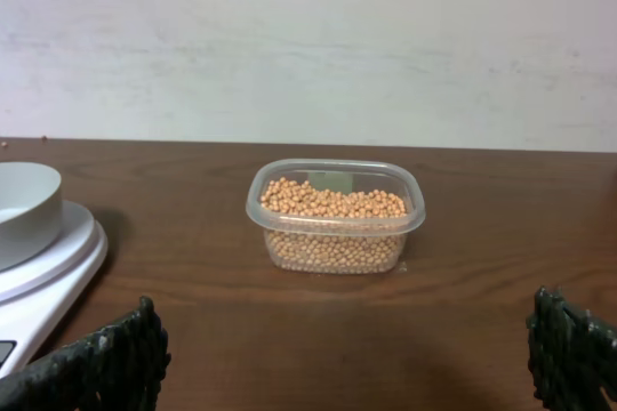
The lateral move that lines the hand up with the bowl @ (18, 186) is 29.2 centimeters to the left.
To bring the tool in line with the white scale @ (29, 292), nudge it left.
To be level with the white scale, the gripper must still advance 15.4 centimeters.
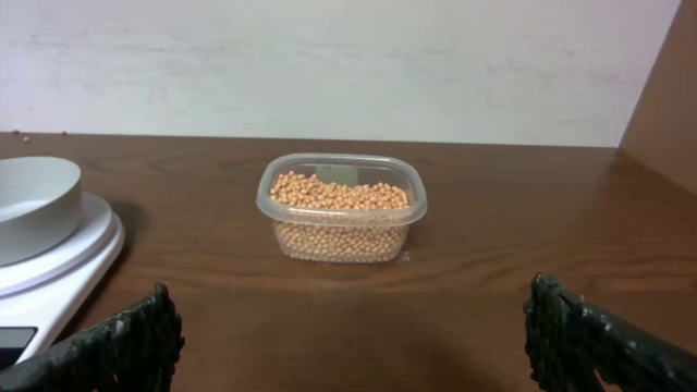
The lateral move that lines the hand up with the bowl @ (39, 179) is 29.3 centimeters to the left.
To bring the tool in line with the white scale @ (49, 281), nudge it left.
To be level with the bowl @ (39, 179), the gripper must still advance 23.6 centimeters.
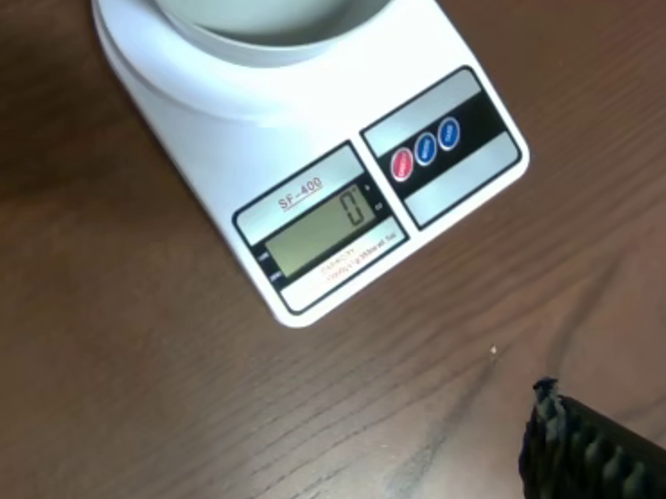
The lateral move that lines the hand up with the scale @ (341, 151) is 4.1 centimeters to the right.
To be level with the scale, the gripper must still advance 18.9 centimeters.
